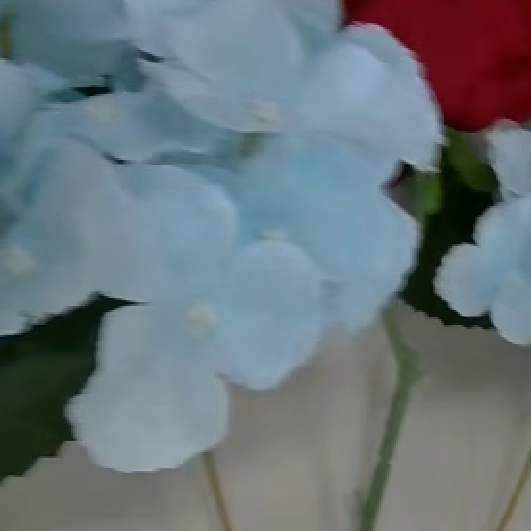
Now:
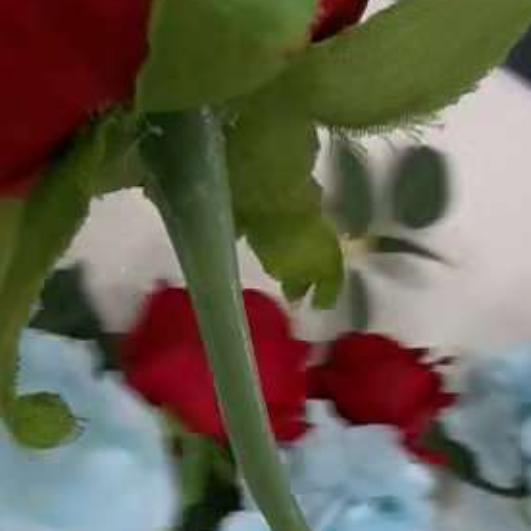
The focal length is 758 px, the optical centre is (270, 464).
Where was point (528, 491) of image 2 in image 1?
out of view
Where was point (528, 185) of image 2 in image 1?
out of view
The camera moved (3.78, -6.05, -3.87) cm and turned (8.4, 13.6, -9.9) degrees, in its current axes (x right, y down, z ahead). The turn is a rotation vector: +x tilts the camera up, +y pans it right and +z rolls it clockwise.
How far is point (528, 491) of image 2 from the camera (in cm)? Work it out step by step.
Match in image 1: out of view, so can't triangulate
Estimated depth ≈ 44.6 cm
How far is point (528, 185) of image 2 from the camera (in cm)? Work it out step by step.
Match in image 1: out of view, so can't triangulate
Estimated depth ≈ 54.8 cm
